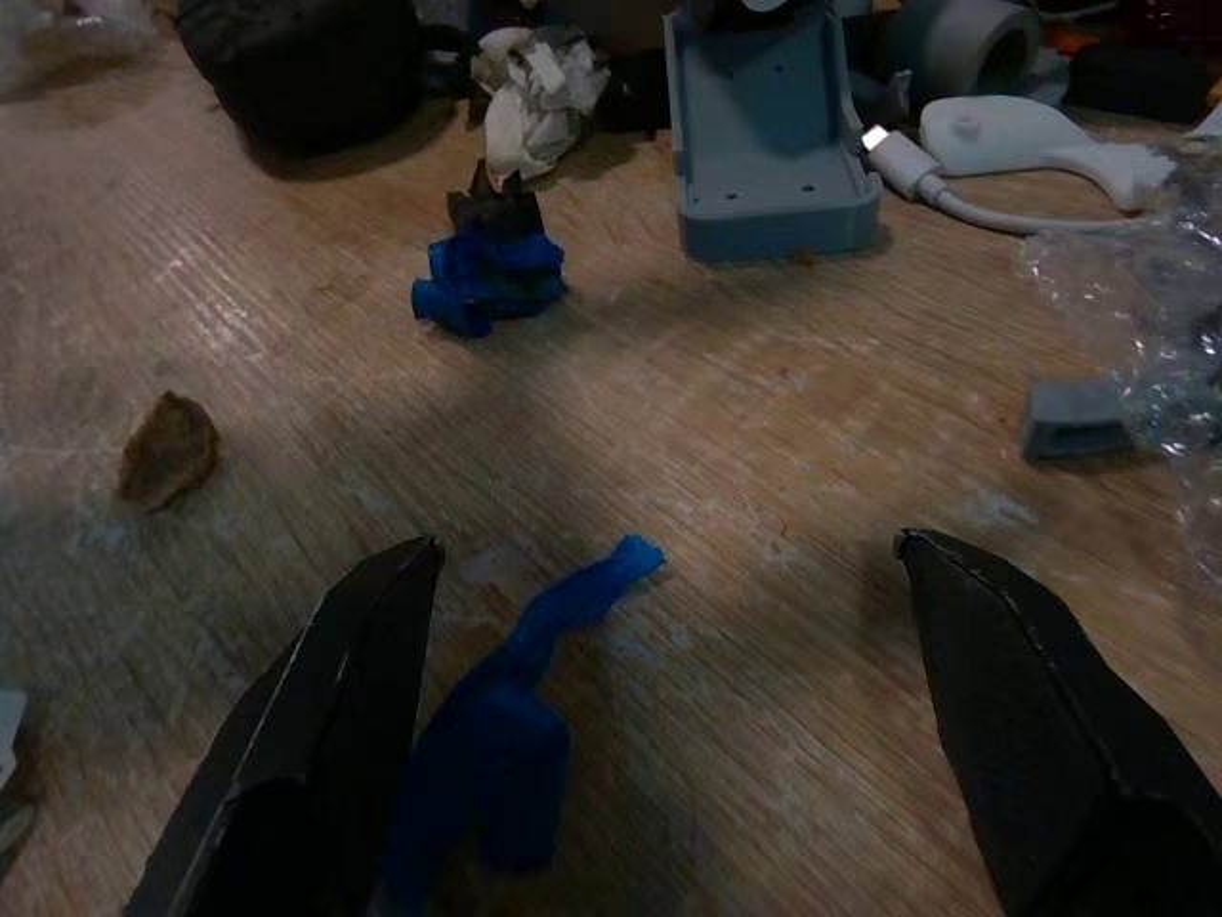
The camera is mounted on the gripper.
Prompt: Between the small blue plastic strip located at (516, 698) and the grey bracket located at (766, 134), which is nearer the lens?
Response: The nearer one is the small blue plastic strip.

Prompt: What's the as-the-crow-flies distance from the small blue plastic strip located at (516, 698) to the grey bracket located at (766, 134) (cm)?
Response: Straight line: 15.4 cm.

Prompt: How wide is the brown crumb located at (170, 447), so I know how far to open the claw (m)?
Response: 0.017 m

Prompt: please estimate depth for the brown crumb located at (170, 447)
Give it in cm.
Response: 15.4 cm from the camera.

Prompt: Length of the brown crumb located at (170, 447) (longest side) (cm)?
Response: I'd say 2.5 cm.

